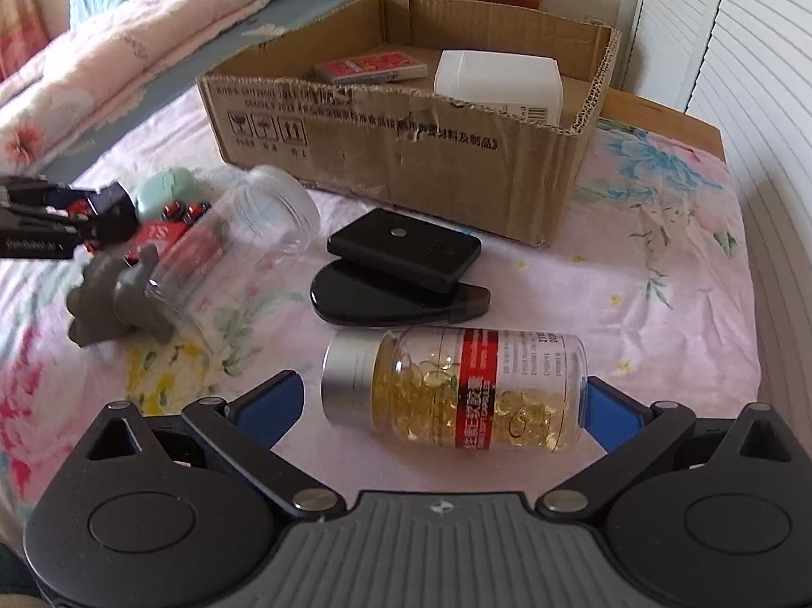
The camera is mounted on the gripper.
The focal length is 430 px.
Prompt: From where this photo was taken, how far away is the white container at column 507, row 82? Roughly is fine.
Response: I'd estimate 25 cm.

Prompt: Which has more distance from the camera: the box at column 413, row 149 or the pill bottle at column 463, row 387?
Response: That's the box.

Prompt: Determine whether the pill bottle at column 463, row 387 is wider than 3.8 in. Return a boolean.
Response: False

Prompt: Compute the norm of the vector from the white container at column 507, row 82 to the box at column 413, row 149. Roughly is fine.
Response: The distance is about 9 cm.

